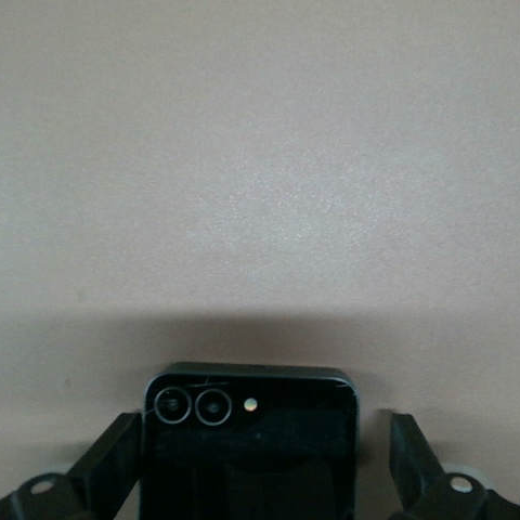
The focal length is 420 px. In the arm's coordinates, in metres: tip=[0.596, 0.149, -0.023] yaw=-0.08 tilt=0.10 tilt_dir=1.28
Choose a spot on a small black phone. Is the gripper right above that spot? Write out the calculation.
Small black phone: pixel (251, 444)
Going straight down, the gripper lands at: (267, 423)
Offset right in the picture ≈ -0.003 m
Offset up in the picture ≈ 0.004 m
Picture right, in the arm's axes = (cos(yaw), sin(yaw)) = (cos(-0.08), sin(-0.08)) = (0.997, -0.080)
Picture up, in the arm's axes = (-sin(yaw), cos(yaw)) = (0.080, 0.997)
Move = offset right × picture right + offset up × picture up = -0.003 × (0.997, -0.080) + 0.004 × (0.080, 0.997) = (-0.003, 0.004) m
New position = tip + move = (0.596, 0.149) + (-0.003, 0.004) = (0.593, 0.153) m
Distance to move = √((-0.003)² + 0.004²) = 0.005 m
Lined up (within 0.02 m)? 0.005 < 0.02, so yes
